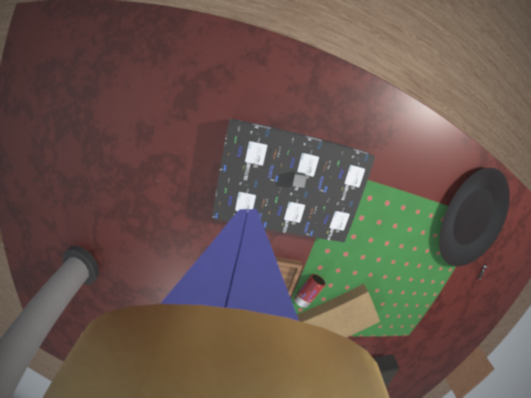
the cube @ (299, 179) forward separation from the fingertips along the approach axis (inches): 7.1
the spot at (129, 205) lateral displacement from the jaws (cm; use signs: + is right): -22.3
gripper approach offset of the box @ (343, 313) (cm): 21.7
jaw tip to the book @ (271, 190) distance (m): 0.203
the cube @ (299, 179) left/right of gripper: right
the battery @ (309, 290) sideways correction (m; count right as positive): +0.092
